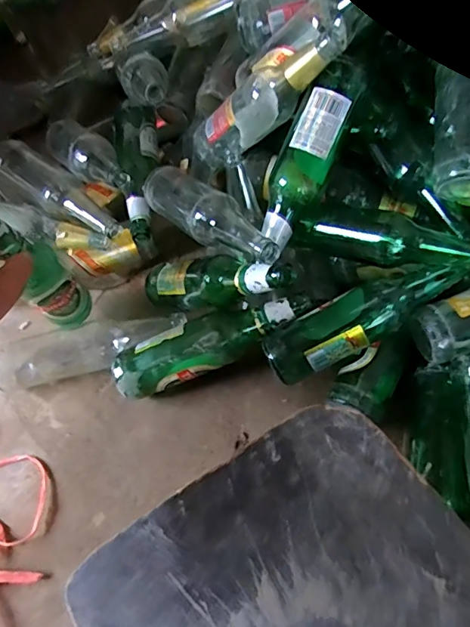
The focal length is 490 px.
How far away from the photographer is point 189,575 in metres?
0.379

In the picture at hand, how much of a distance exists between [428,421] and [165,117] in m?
0.657

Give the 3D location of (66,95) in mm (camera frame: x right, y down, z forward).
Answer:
(-328, -424, 944)

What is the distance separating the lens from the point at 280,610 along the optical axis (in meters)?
0.359

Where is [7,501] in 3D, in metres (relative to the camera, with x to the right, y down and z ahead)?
(-0.292, 0.240, 0.622)

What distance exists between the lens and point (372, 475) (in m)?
0.402

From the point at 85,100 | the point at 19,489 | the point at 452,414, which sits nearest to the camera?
the point at 452,414

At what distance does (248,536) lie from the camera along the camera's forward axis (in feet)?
1.271

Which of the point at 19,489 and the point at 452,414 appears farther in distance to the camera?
the point at 19,489

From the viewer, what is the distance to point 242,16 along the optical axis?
2.210ft

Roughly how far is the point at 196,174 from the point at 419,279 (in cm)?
38.1

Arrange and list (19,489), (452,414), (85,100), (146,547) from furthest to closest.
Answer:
(85,100), (19,489), (452,414), (146,547)

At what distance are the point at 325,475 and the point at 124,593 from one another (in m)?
0.183

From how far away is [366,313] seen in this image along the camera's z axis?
588 mm

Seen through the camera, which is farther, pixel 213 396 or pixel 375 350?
pixel 213 396

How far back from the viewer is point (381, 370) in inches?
23.62

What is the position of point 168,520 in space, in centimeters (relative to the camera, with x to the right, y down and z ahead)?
(-5.6, 17.2, 40.3)

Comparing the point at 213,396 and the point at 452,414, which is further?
the point at 213,396

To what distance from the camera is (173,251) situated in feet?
2.735

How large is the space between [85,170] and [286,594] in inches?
23.30

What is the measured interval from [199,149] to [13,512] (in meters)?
0.553

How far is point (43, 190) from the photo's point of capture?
27.83 inches

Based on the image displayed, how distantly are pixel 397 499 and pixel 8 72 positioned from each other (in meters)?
1.347
